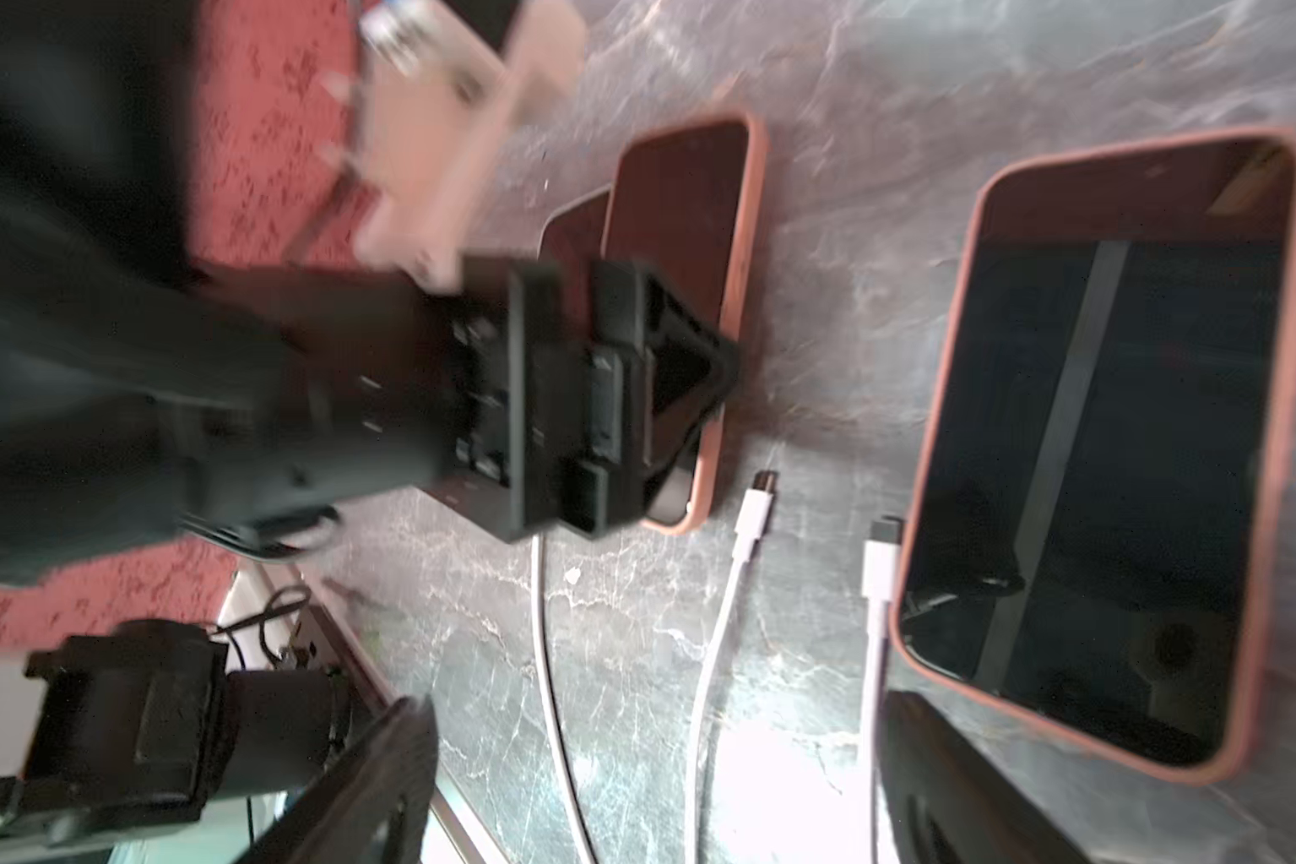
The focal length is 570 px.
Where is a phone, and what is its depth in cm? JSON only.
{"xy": [1111, 417], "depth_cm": 14.7}
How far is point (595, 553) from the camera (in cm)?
26.4
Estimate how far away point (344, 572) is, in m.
0.424
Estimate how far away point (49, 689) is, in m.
0.246
